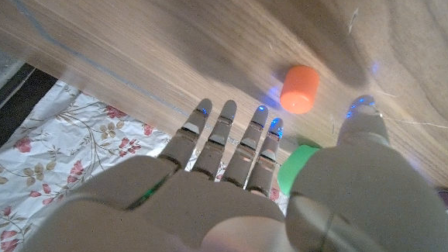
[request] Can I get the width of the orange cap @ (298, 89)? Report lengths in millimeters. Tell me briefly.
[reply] roughly 26mm
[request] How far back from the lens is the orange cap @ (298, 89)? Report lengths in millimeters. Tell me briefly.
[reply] The depth is 129mm.
